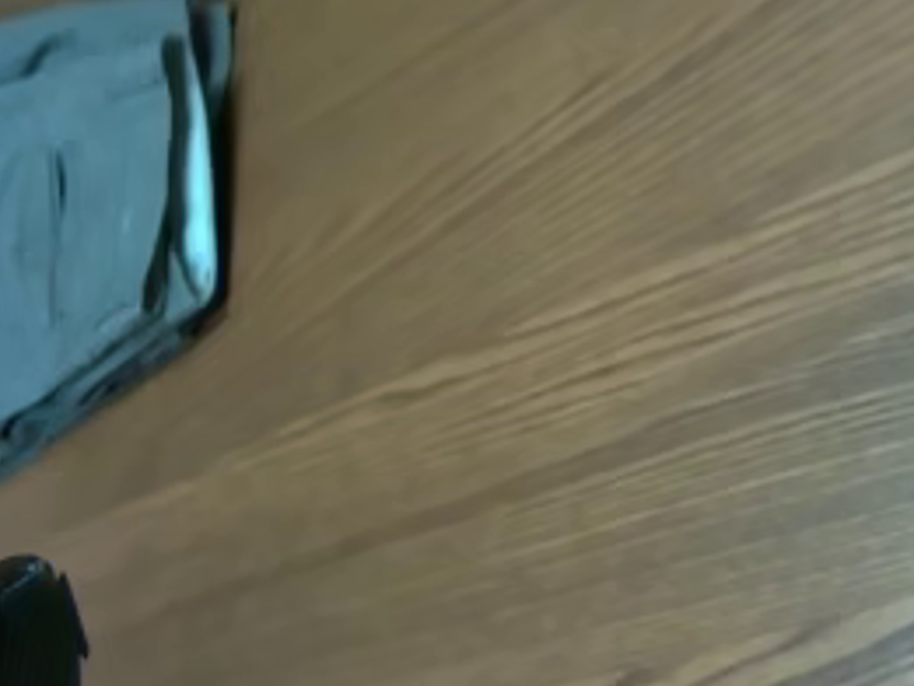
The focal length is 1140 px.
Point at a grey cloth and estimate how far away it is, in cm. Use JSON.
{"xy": [61, 246], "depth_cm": 73.1}
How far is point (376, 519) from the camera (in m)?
0.534
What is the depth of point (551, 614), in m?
0.453
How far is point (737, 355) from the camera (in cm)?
45.3
